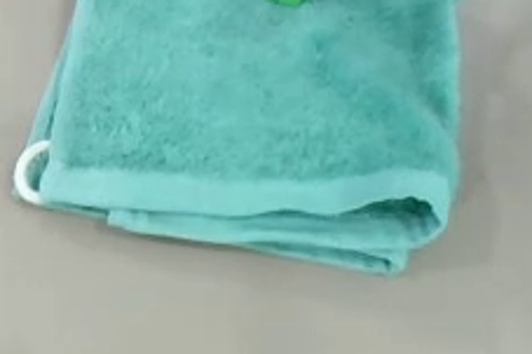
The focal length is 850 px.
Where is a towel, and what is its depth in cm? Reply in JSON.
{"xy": [230, 113], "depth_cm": 39.1}
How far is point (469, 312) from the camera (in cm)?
38.9
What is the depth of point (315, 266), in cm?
38.8
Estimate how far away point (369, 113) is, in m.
0.391
